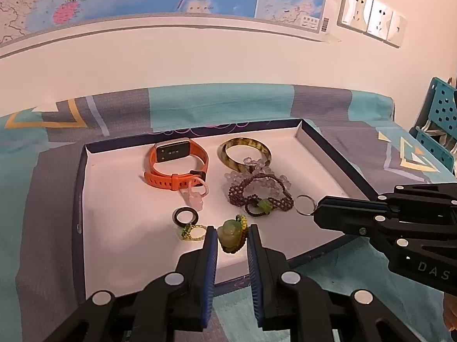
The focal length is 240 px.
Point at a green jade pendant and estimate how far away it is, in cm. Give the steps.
Position in the image: (230, 234)
Edge pixels: (227, 220), (241, 248)
Apparent size = √((241 − 227)² + (248 − 220)²) = 31 px
Actual size ≈ 1.7 cm
Depth = focal length × actual size ÷ apparent size = 240 × 1.7 ÷ 31 = 13.2 cm
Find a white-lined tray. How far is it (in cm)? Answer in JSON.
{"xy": [119, 217], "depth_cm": 20.3}
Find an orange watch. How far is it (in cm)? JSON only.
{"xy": [176, 164], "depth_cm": 26.7}
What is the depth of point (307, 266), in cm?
19.2
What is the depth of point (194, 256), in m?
0.096
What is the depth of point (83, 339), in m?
0.048
